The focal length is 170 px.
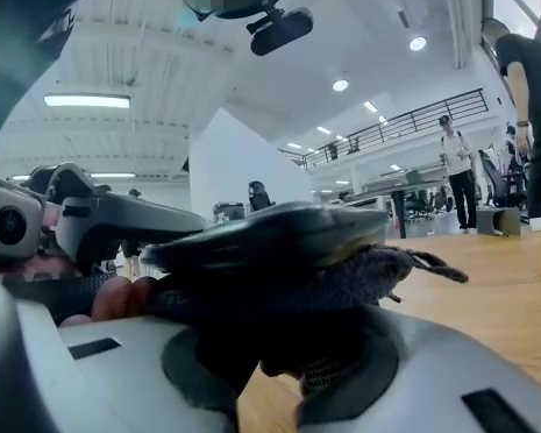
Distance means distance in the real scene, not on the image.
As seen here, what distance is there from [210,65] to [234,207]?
2193mm

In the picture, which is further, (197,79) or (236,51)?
(197,79)

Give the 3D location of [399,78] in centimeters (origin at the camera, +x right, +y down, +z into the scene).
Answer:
(415.0, -449.9, 386.2)

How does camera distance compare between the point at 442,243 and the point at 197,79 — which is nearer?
the point at 442,243

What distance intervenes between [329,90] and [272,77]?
85.91 inches

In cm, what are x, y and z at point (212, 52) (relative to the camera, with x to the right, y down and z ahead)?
(-66.2, -172.2, 140.4)

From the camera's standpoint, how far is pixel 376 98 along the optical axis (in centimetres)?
486.0

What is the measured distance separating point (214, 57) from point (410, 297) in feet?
7.711

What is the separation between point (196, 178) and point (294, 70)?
4.569 m

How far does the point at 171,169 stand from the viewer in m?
4.475

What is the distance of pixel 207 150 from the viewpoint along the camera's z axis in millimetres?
3161

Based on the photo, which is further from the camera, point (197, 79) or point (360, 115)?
point (360, 115)

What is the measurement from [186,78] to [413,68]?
6428mm

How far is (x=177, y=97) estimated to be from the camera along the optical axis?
83.76 inches

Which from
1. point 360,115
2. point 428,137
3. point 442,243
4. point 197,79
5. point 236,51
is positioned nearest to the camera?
point 442,243

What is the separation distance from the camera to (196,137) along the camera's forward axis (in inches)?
115.48

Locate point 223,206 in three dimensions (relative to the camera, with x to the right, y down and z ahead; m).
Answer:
(-0.828, -0.172, 3.083)

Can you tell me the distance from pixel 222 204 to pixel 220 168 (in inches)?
30.03

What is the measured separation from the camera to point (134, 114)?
2.232m

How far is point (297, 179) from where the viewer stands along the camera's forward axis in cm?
511.1

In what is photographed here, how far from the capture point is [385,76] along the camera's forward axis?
4049mm

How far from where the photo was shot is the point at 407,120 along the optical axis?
170.95 inches

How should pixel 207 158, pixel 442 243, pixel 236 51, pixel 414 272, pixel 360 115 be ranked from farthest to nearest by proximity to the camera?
pixel 360 115, pixel 207 158, pixel 236 51, pixel 442 243, pixel 414 272
